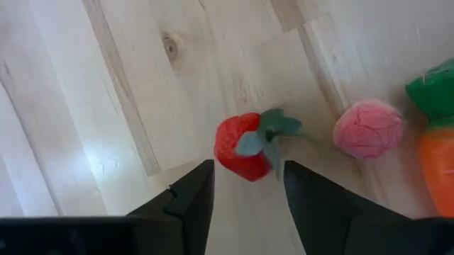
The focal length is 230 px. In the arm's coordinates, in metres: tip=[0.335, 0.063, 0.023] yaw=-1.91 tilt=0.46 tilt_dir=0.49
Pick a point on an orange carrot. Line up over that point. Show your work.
Orange carrot: pixel (439, 170)
Spot straight below the gripper: (252, 167)
Offset right in the picture ≈ 0.074 m
Offset up in the picture ≈ 0.005 m
Picture right, in the arm's axes = (cos(yaw), sin(yaw)) = (cos(-1.91), sin(-1.91)) = (-0.333, -0.943)
Picture up, in the arm's axes = (-sin(yaw), cos(yaw)) = (0.943, -0.333)
Move = offset right × picture right + offset up × picture up = 0.074 × (-0.333, -0.943) + 0.005 × (0.943, -0.333) = (-0.020, -0.071) m
Goal = tip + move = (0.335, 0.063) + (-0.020, -0.071) = (0.315, -0.008) m
Length of the move = √((-0.020)² + (-0.071)²) = 0.074 m
Lined up before the move (within 0.02 m)? 0.074 ≥ 0.02, so no
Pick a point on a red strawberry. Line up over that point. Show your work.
Red strawberry: pixel (248, 144)
Spot straight below the gripper: (252, 167)
Offset right in the picture ≈ -0.001 m
Offset up in the picture ≈ 0.011 m
Picture right, in the arm's axes = (cos(yaw), sin(yaw)) = (cos(-1.91), sin(-1.91)) = (-0.333, -0.943)
Picture up, in the arm's axes = (-sin(yaw), cos(yaw)) = (0.943, -0.333)
Move = offset right × picture right + offset up × picture up = -0.001 × (-0.333, -0.943) + 0.011 × (0.943, -0.333) = (0.011, -0.003) m
Goal = tip + move = (0.335, 0.063) + (0.011, -0.003) = (0.346, 0.060) m
Length of the move = √(0.011² + (-0.003)²) = 0.011 m
Lined up before the move (within 0.02 m)? 0.011 < 0.02, so yes
